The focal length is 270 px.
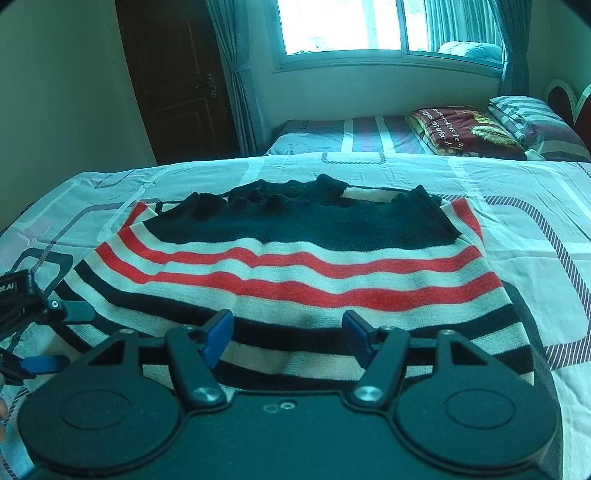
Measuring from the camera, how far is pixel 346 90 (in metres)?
1.538

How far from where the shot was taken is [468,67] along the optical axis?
1.224 meters

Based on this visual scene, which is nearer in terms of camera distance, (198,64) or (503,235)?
(503,235)

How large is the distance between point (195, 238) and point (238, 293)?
127 millimetres

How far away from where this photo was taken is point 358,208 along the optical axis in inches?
12.03

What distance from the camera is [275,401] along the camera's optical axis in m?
0.056

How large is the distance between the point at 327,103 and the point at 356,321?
1823 millimetres

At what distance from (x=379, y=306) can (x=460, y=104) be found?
1898 mm

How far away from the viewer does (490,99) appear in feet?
4.200

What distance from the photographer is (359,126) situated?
1499mm

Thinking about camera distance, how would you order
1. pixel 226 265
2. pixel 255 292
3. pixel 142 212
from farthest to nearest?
pixel 142 212 → pixel 226 265 → pixel 255 292

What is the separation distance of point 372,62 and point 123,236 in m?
1.765

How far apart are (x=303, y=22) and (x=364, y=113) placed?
31.52 inches

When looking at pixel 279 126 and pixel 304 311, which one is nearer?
pixel 304 311

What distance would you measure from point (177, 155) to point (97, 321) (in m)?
2.216

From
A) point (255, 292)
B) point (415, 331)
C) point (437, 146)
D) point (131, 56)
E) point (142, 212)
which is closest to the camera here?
point (415, 331)

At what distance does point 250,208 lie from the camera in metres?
0.331

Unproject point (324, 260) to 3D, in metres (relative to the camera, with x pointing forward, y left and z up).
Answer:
(0.225, -0.028, -0.007)

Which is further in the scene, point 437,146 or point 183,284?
point 437,146

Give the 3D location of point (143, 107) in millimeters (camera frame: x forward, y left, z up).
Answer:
(1830, 1233, 1210)

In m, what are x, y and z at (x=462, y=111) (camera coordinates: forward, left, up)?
(1.156, -0.949, 0.774)

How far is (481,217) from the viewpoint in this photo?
274 mm

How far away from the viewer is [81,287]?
0.778 ft
